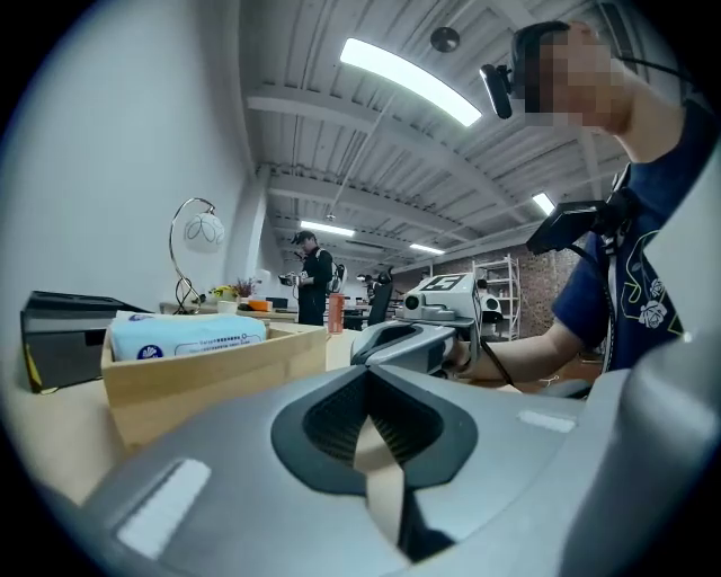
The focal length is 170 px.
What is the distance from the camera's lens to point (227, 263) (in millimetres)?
2051

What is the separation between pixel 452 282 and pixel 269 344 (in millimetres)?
218

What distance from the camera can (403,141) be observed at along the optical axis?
1555mm

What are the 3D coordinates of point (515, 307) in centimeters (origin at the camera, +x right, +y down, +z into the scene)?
(363.0, 46.9, 320.1)

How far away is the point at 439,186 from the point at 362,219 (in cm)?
190.9

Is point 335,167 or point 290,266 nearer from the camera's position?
point 335,167

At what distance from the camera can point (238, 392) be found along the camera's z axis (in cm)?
10.9

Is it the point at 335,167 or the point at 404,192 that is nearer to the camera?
the point at 335,167

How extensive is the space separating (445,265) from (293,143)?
15.502ft

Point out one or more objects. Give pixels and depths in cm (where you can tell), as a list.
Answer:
- container (219, 370): 9.2 cm
- tissue pack (186, 334)

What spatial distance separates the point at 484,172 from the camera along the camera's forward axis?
2.023 meters

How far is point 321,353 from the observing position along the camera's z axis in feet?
0.730

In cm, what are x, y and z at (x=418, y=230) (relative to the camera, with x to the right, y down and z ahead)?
(147.1, -147.7, 416.5)

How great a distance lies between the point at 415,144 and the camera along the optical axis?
1583 mm

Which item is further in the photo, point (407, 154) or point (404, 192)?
point (404, 192)

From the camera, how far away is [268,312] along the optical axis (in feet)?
3.663

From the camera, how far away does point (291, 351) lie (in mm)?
165

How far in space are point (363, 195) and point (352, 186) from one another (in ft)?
0.885
